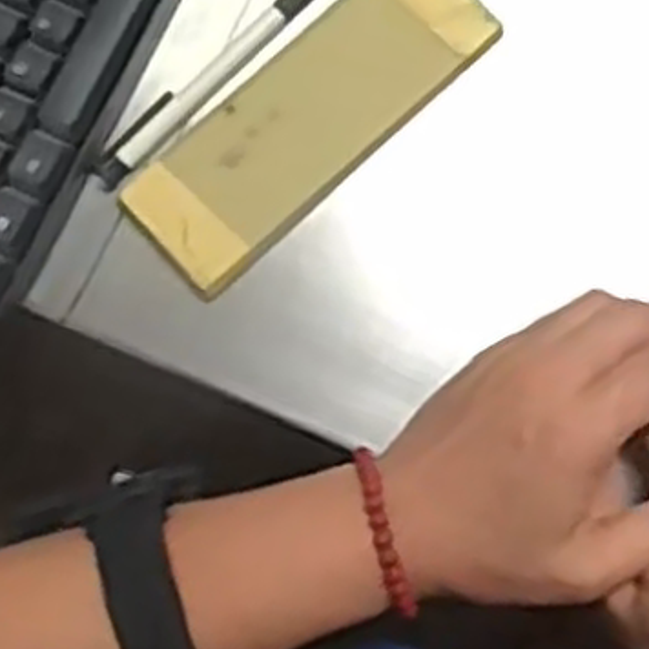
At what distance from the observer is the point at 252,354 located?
49.9cm

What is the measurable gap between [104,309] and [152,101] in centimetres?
8.2

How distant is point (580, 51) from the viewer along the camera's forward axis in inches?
19.84

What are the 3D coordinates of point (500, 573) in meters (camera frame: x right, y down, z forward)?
(0.057, 0.080, 0.423)

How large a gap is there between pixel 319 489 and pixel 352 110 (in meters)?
0.143

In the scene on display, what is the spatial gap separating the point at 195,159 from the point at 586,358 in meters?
0.165

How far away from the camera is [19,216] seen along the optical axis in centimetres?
48.2

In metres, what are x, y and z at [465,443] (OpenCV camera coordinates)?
(0.047, 0.039, 0.432)

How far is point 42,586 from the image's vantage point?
1.369 ft

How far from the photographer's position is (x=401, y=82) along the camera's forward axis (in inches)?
19.34

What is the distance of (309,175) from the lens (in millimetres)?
489

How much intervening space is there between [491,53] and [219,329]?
151mm

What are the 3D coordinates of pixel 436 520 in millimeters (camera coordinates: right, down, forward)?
(37, 64, 431)

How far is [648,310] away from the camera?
434mm

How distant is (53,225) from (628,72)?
0.230 m

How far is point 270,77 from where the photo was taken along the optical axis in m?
0.493

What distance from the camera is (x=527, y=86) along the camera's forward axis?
0.505 meters
